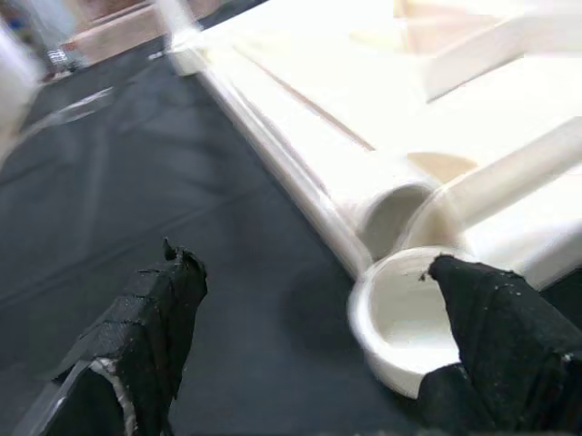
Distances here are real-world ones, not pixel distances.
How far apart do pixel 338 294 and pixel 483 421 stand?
0.393 ft

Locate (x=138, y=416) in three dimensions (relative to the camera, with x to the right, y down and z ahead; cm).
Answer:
(-2.8, 3.5, 6.5)

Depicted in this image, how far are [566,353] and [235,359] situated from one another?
157 mm

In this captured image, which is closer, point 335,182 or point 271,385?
point 271,385

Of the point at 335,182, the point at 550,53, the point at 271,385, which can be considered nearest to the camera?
the point at 271,385

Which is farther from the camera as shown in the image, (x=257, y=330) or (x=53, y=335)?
(x=53, y=335)

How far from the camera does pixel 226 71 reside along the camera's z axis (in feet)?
1.349

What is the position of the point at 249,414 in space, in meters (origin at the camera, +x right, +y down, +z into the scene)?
(-0.021, 0.089, 0.167)

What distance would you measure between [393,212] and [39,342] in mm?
238

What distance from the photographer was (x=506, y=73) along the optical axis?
30.6cm

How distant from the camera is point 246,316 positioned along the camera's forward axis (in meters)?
0.205

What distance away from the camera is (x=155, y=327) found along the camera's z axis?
2.83 inches

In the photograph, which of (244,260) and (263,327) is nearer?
(263,327)

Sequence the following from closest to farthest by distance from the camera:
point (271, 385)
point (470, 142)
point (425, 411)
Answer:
point (425, 411), point (271, 385), point (470, 142)

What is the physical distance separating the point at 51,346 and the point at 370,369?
20.1 centimetres

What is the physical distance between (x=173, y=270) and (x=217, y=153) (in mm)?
267

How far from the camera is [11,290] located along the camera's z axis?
28.8cm

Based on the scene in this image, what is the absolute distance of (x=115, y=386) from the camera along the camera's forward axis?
6.1 cm

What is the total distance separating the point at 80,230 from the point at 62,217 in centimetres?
4.0

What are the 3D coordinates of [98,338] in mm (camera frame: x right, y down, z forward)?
(-34, 21, 65)

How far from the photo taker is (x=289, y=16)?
1.644 feet

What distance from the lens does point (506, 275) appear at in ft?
0.264

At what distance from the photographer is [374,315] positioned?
0.526 feet
